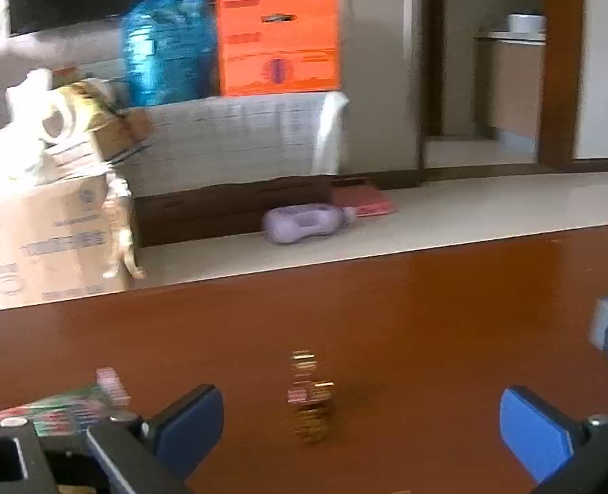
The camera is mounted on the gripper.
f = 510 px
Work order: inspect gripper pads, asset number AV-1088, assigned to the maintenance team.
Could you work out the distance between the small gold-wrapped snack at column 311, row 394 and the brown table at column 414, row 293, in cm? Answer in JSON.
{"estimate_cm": 19}
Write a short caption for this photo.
A robot gripper reaches over a shiny brown tabletop in a cluttered room.
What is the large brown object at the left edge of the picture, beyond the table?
A cardboard box
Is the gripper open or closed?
The gripper is open.
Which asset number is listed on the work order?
The asset number listed is AV-1088.
